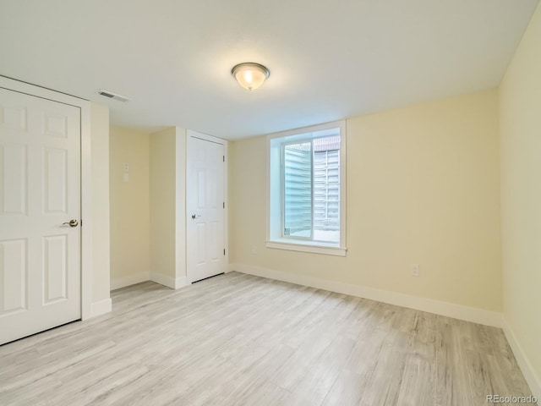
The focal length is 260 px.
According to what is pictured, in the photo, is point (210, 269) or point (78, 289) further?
point (210, 269)

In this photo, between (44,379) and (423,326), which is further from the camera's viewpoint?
(423,326)

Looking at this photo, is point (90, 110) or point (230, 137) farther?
point (230, 137)

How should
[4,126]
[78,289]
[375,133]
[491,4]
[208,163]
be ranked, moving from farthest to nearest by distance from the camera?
1. [208,163]
2. [375,133]
3. [78,289]
4. [4,126]
5. [491,4]

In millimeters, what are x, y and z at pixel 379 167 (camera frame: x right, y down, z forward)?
(1272, -408, 3027)

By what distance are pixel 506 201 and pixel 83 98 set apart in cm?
392

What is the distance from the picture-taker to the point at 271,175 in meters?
3.99

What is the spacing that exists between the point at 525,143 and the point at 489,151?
83 centimetres

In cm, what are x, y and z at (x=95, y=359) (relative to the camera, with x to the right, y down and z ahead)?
(-127, 114, 190)

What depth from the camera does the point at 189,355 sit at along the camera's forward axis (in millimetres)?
1955

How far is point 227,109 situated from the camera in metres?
2.88

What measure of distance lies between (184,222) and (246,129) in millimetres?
1556

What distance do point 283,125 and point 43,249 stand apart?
2.89 m

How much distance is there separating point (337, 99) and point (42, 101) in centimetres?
271

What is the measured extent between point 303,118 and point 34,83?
103 inches

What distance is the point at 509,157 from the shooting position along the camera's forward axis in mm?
2043

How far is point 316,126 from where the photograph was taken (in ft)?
11.5

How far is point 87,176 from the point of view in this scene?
2.57 meters

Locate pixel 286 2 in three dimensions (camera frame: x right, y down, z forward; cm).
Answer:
(8, -105, 136)

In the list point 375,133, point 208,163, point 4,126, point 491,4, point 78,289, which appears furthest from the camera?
point 208,163

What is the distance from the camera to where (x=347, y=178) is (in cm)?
326

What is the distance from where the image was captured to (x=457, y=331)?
2301 millimetres

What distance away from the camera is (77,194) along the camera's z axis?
99.0 inches
